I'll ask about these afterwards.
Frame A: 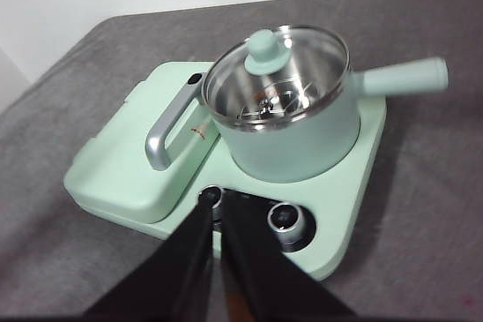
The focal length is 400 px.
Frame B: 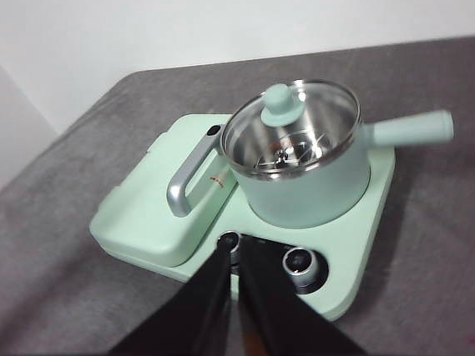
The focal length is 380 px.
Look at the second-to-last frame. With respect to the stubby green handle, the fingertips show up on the left side of the frame.
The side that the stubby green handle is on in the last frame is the right.
